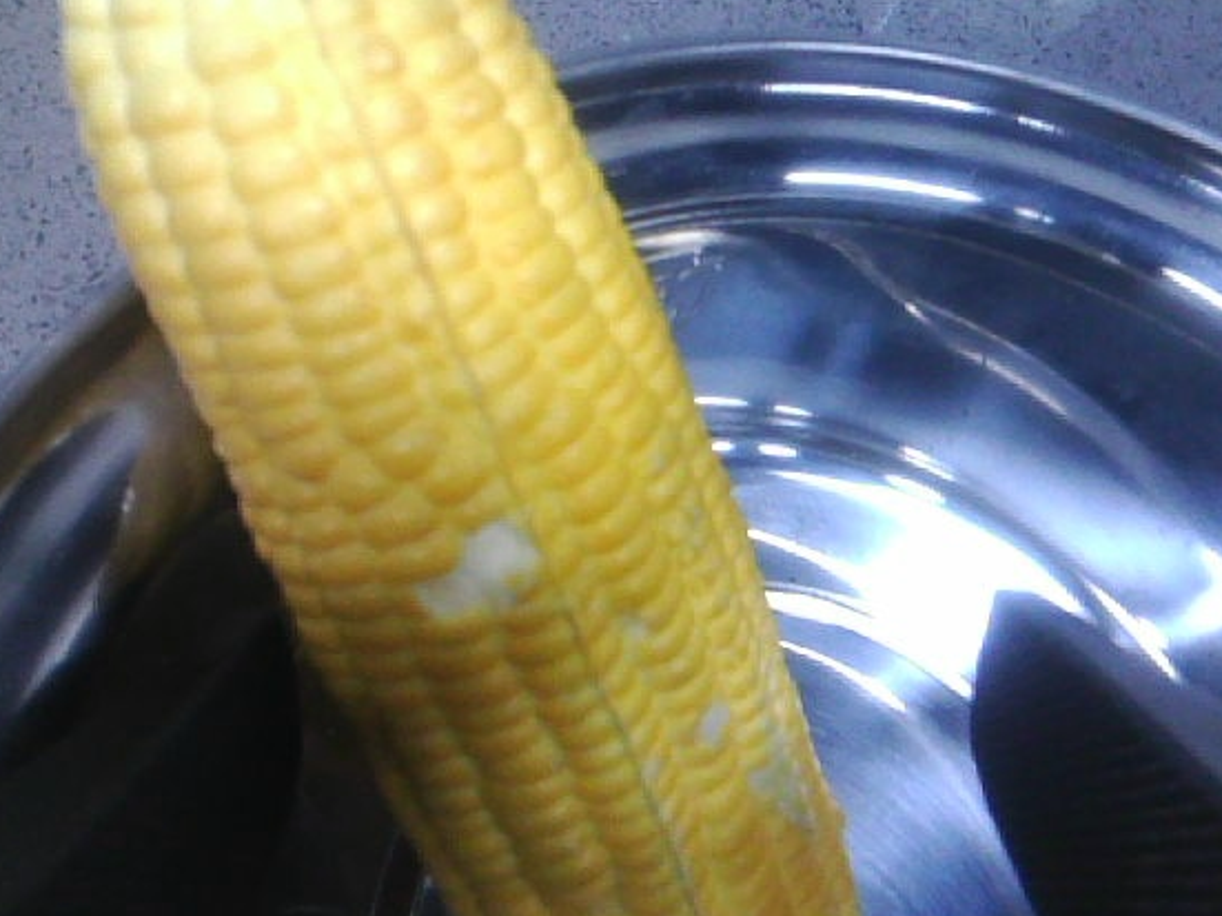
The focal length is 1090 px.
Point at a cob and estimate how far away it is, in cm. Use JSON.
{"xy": [389, 273], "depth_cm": 8.6}
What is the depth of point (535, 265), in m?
0.09
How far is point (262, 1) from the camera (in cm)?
8.4
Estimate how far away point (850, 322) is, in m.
0.18
